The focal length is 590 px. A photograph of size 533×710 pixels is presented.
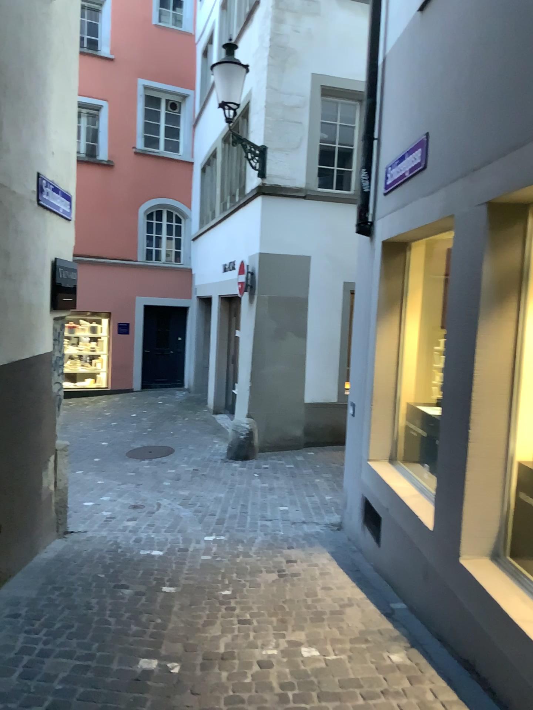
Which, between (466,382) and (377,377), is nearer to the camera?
(466,382)

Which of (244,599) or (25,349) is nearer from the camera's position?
(244,599)

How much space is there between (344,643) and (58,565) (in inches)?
84.8

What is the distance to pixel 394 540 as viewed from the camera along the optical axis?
380 centimetres

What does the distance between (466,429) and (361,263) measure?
219 cm

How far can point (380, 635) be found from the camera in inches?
121

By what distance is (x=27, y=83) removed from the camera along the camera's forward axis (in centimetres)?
371

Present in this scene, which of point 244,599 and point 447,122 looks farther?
point 244,599

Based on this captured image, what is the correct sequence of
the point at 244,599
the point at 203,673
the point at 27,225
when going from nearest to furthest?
the point at 203,673 < the point at 244,599 < the point at 27,225

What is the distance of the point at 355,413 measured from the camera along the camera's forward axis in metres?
4.79

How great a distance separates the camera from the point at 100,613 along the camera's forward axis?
3.33m

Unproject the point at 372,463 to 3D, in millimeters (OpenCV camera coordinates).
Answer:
(832, 906, 4609)

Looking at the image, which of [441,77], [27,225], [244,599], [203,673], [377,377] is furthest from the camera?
[377,377]

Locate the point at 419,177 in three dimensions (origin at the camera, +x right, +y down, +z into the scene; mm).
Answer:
(939, -1037, 3604)

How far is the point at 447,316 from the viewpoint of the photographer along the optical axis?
3.12 metres

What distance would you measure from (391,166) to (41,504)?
11.7ft

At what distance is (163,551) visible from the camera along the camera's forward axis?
4.58 m

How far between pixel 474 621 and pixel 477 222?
72.1 inches

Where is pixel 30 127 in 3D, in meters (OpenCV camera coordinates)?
(-1.51, -1.42, 3.80)

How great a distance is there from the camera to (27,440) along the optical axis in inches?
161

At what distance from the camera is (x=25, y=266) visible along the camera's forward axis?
155 inches

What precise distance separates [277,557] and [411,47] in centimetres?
375

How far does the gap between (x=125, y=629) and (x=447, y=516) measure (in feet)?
5.87
